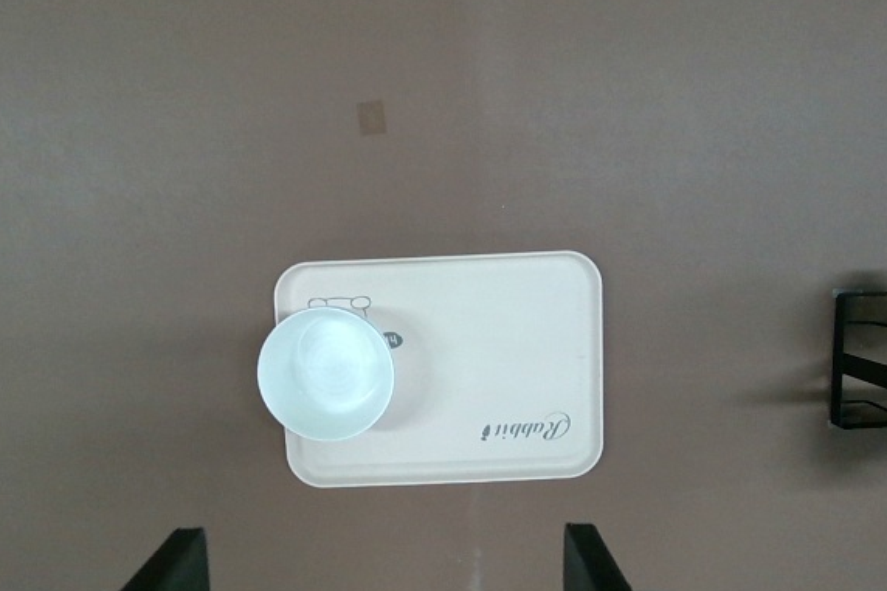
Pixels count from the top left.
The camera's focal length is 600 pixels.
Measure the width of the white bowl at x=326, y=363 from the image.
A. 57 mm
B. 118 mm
B
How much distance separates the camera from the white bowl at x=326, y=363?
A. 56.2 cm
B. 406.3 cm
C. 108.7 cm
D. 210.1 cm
A
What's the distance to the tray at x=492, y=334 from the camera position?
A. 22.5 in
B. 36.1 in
A
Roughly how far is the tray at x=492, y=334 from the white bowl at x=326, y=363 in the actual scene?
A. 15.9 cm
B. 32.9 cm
A
